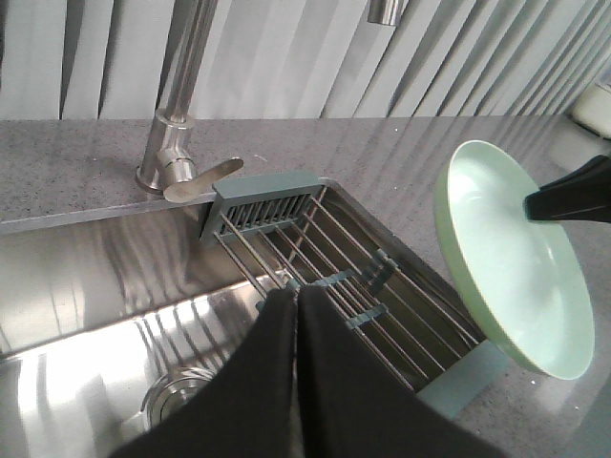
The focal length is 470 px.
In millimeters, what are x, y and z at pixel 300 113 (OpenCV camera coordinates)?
(14, -183, 891)

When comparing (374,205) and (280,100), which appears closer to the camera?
(374,205)

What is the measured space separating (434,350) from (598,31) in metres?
1.493

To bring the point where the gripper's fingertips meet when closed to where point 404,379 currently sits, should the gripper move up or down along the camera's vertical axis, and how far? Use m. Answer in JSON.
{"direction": "down", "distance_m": 0.171}

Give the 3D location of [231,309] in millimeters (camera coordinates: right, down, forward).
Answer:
(-93, 152, 714)

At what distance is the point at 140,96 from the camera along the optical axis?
2.118 feet

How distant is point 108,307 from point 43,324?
76mm

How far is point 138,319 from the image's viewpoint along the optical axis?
2.118 ft

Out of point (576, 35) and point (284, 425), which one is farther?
point (576, 35)

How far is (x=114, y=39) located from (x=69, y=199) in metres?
0.213

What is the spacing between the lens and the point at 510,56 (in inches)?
50.42

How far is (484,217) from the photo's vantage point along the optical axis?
0.435 metres

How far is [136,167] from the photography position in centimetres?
57.6

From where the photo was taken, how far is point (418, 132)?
110.6 cm

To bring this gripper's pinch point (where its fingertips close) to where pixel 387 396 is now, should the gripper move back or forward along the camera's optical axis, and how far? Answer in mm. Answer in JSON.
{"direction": "back", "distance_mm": 48}

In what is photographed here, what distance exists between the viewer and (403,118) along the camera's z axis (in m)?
1.134

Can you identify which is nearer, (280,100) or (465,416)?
(465,416)

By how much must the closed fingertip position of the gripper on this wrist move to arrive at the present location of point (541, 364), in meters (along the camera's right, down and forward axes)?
(0.192, 0.090, 0.247)

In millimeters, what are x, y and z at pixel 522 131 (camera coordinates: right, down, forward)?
(718, -245, 1482)

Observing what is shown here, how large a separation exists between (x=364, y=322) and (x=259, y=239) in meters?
0.192

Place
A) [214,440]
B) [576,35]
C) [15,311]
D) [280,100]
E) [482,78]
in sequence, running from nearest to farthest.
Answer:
[214,440], [15,311], [280,100], [482,78], [576,35]

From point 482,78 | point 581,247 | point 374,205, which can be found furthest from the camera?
point 482,78

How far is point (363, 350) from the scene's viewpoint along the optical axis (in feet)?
0.290

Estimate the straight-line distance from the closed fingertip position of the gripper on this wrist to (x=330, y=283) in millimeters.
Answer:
553

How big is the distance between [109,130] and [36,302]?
0.754 ft

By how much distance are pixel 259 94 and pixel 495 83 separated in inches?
33.91

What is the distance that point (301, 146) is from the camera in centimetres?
80.6
